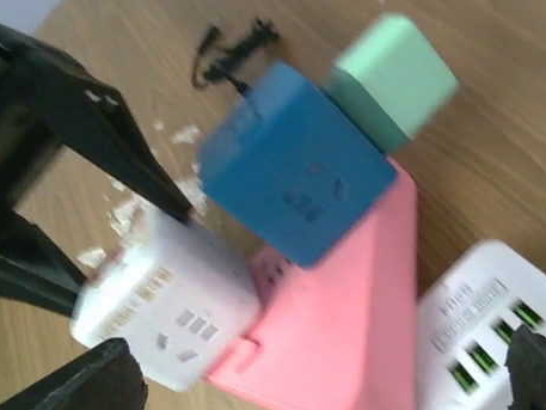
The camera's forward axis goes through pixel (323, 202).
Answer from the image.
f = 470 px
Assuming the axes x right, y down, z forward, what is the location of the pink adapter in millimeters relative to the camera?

(2, 55, 167)

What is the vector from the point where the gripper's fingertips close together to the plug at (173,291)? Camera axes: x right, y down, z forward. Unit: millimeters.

(-60, 2, 91)

